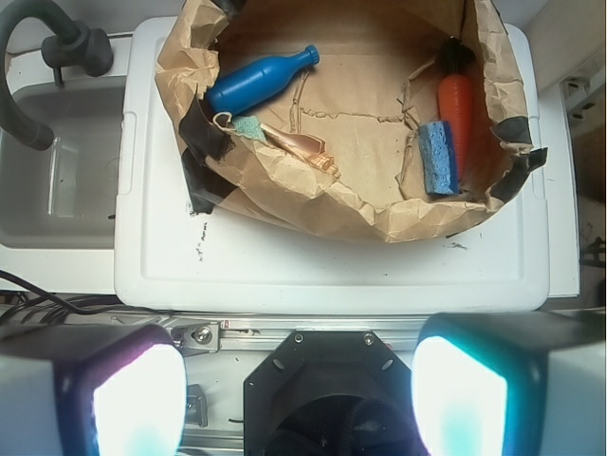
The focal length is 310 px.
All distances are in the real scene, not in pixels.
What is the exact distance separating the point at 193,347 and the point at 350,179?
21.4cm

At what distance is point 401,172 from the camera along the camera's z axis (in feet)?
0.951

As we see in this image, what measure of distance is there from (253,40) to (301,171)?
0.636 feet

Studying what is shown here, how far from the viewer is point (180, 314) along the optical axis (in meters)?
0.293

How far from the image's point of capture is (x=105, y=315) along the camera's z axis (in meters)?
0.303

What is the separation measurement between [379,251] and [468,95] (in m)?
0.160

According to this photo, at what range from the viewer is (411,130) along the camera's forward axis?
29.4 centimetres

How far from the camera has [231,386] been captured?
28.9cm

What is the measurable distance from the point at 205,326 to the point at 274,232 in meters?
0.109

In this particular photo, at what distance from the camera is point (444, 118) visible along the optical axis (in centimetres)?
28.2

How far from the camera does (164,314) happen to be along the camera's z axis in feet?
0.968

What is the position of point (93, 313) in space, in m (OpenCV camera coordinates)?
(-0.195, 0.081, 0.304)

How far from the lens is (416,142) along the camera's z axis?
292mm

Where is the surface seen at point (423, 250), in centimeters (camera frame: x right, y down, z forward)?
(12.6, 1.7, 28.9)
